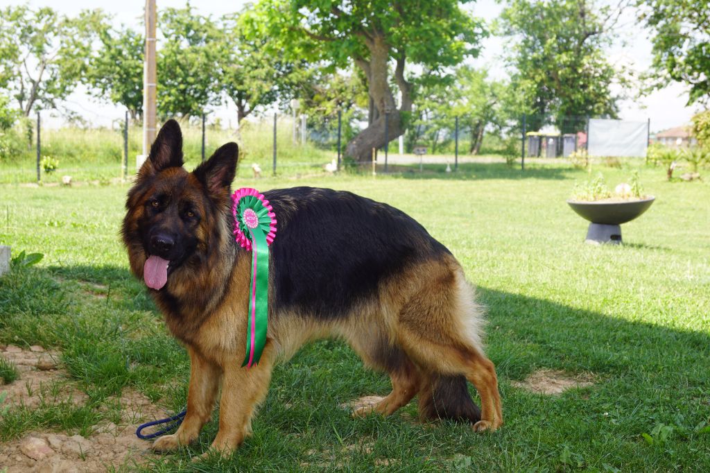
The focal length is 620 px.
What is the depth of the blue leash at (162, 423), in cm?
354.9
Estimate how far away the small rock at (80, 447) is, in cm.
326.8
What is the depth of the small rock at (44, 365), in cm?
416.8
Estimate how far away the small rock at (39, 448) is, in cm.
318.8
